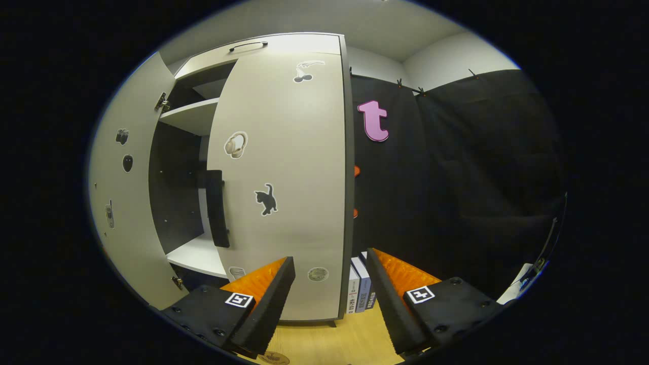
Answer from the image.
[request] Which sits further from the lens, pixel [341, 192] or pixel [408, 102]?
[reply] pixel [408, 102]
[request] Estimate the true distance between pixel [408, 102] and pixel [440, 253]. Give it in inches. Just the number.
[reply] 43.1
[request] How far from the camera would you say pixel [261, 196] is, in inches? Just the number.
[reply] 9.5
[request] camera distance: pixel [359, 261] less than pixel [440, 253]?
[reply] Yes.
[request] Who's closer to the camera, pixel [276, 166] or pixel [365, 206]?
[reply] pixel [276, 166]
